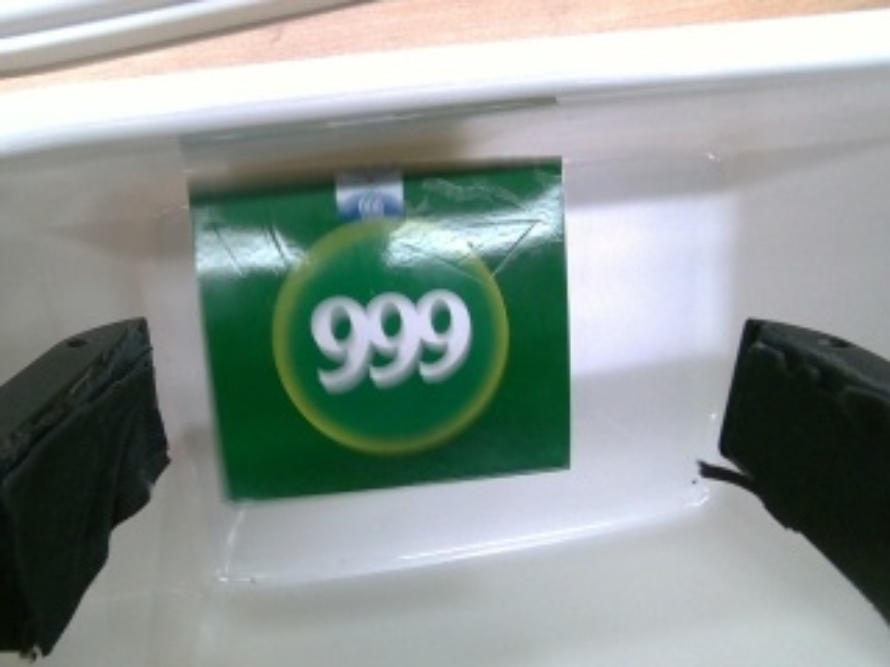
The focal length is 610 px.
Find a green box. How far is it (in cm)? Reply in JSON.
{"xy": [385, 315], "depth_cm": 13.4}
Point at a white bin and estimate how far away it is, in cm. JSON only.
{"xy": [515, 551], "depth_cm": 24.6}
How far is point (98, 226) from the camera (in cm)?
17.9
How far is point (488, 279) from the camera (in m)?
0.134
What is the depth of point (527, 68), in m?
0.091
